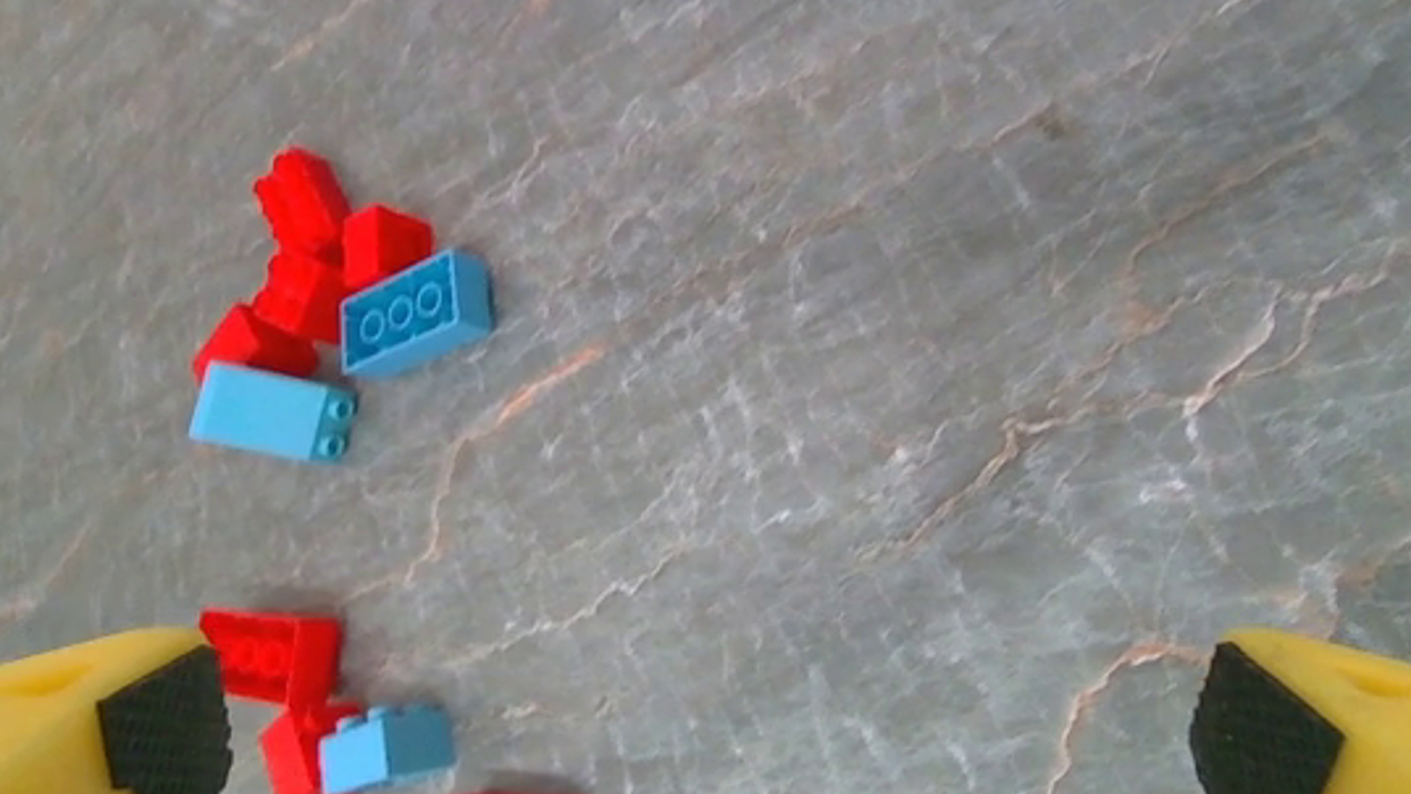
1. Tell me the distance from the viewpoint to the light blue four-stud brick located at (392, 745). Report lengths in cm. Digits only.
35
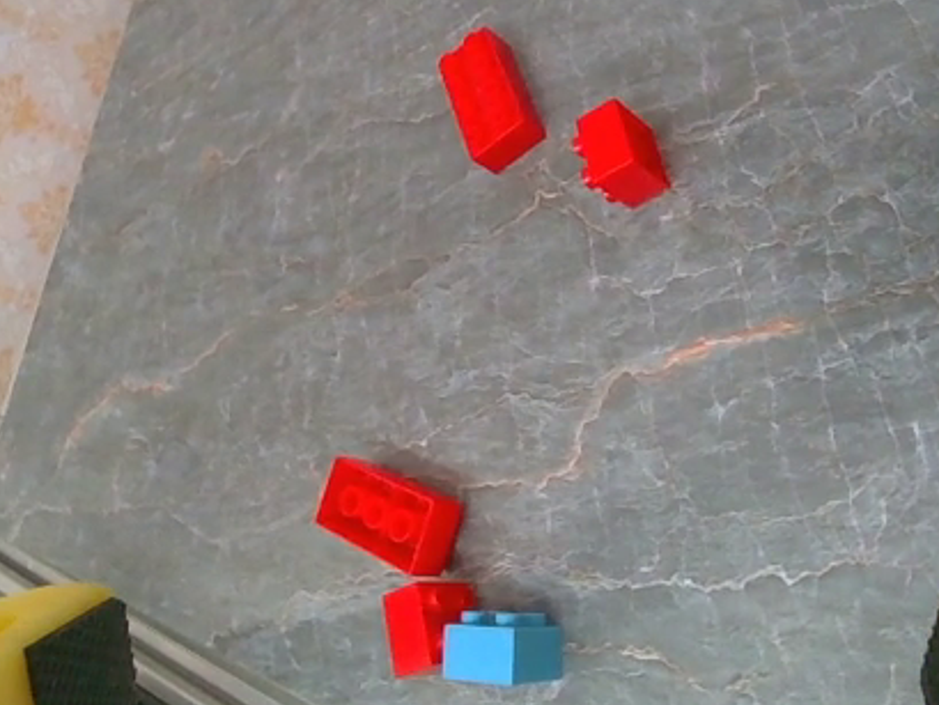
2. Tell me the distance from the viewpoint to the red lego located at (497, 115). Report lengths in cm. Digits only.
41
